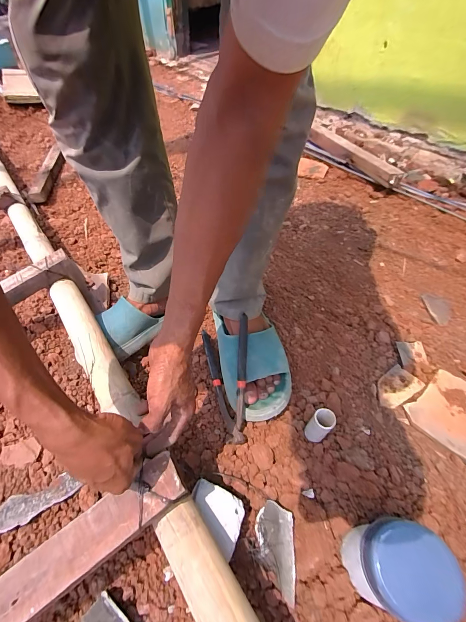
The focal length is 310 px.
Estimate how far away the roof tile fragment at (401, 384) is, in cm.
58.0
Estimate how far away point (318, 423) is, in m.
0.497
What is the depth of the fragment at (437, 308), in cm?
68.9
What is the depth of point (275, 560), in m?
0.427
